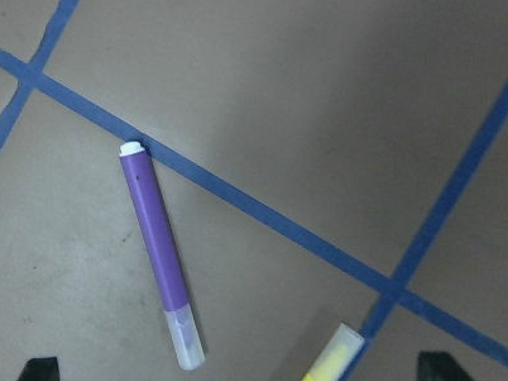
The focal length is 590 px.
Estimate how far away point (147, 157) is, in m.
0.332
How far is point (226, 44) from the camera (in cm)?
33.2
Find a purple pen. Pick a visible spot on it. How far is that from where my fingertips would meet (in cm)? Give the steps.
Where the fingertips would meet: pixel (234, 368), depth ~ 16.0 cm
Purple pen: pixel (158, 255), depth ~ 33.6 cm
Ahead = object depth - fingertip depth = 33.6 - 16.0 = 17.6 cm
Right of the fingertips ~ -3.0 cm
Down from the fingertips ~ -0.2 cm
Straight-line distance = sqrt(ahead**2 + right**2 + down**2) = sqrt(17.6**2 + (-3.0)**2 + (-0.2)**2) = 17.9 cm
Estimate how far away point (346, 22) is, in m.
0.325
